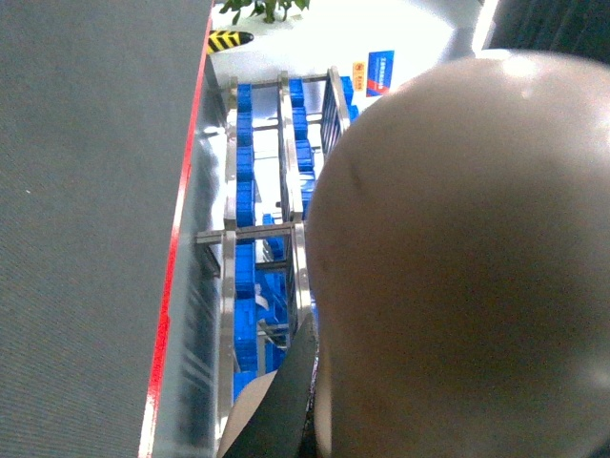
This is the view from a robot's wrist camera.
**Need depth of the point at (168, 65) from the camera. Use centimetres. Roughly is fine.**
55 centimetres

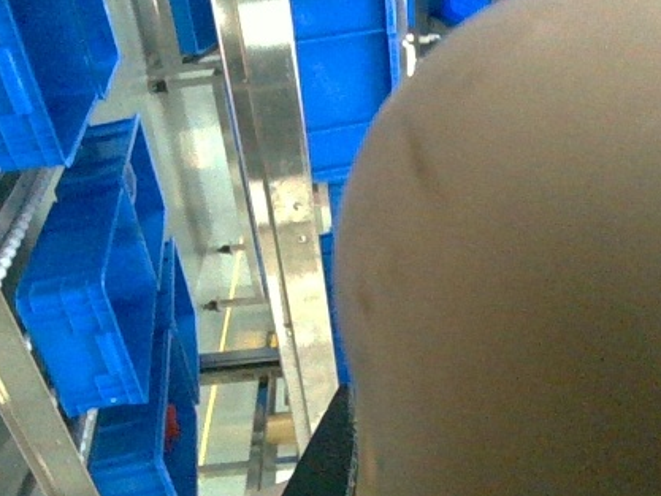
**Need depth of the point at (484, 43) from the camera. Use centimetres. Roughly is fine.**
6 centimetres

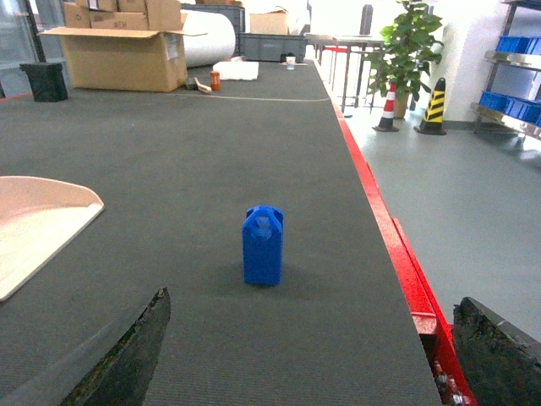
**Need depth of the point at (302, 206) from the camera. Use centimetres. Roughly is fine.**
61 centimetres

